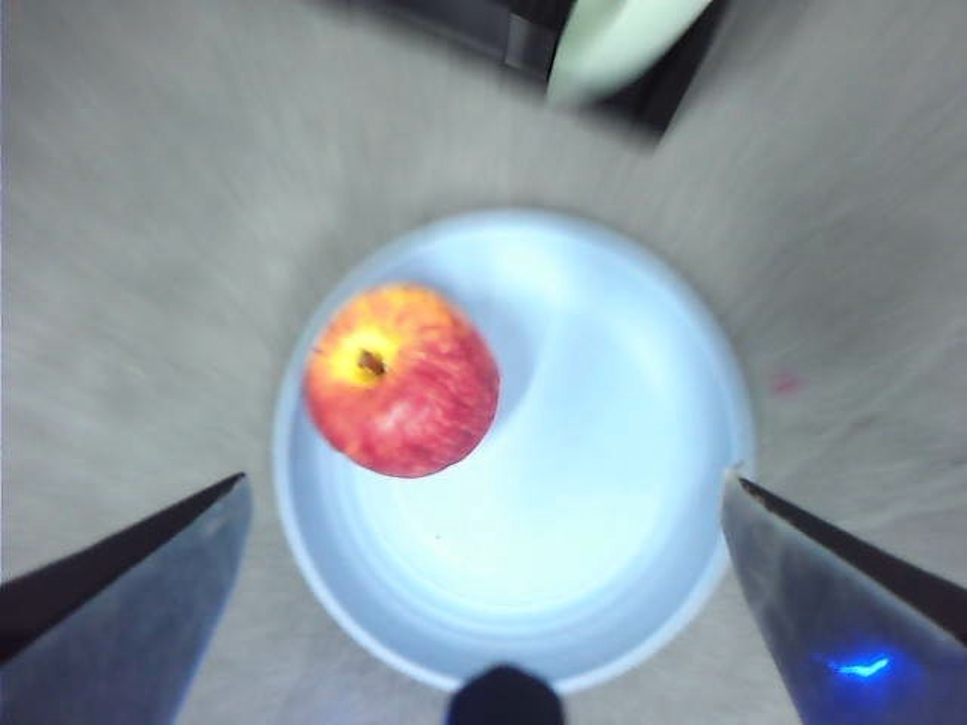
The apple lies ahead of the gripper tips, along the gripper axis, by 4 inches.
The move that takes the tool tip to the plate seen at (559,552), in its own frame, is 1 inch right, 5 inches down and 6 inches forward.
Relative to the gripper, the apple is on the left.
